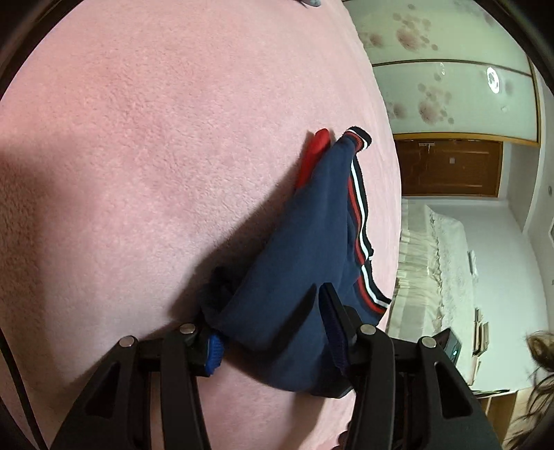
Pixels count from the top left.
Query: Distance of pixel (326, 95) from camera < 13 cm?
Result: nope
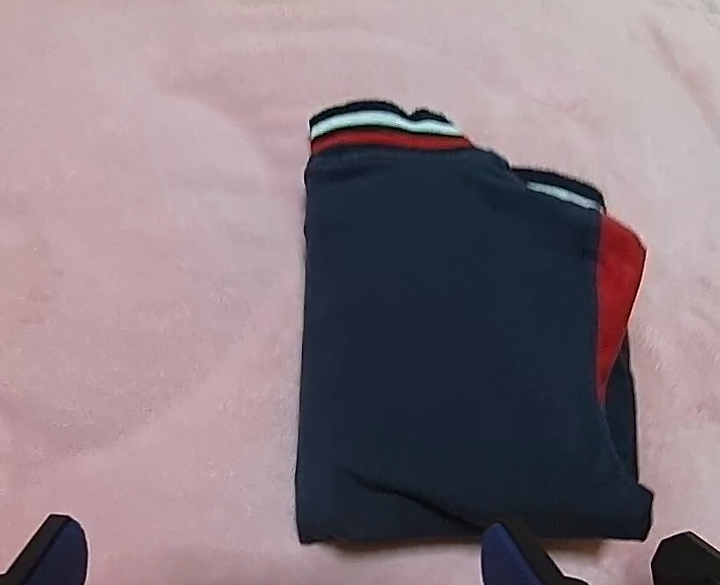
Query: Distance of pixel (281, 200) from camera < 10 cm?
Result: nope
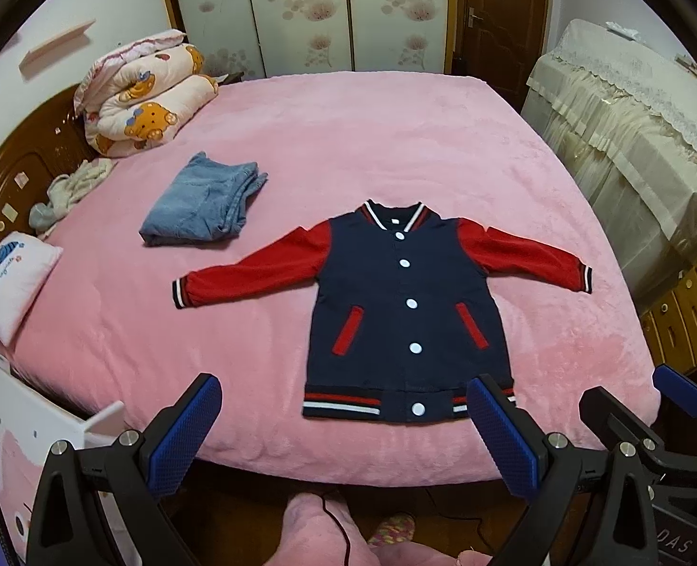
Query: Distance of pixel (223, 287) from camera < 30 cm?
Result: nope
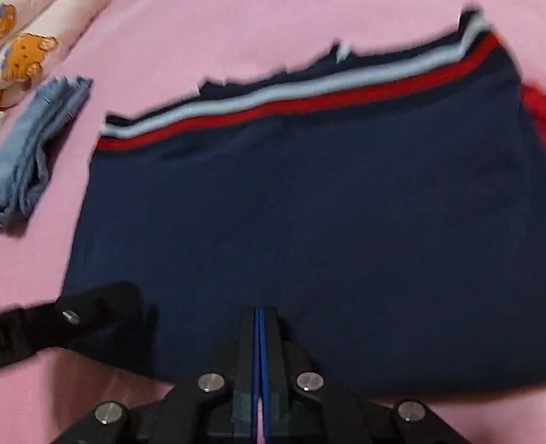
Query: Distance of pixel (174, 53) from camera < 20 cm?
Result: nope
